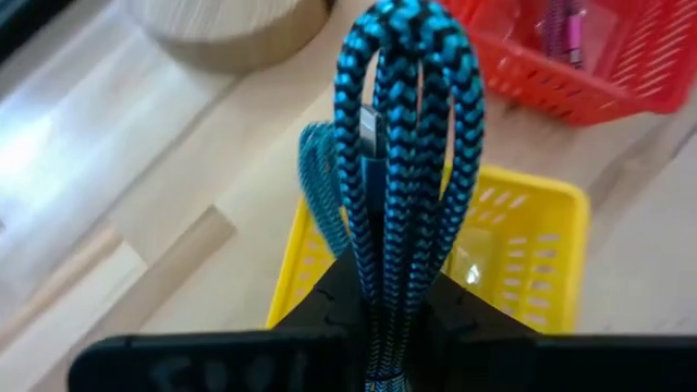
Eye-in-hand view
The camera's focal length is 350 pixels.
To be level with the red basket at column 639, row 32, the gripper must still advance 12 centimeters.
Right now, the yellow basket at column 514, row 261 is 9 centimeters from the gripper tips.
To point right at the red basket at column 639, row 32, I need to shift 15 centimeters right and 8 centimeters up.
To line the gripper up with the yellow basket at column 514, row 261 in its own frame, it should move 7 centimeters right and 3 centimeters down.
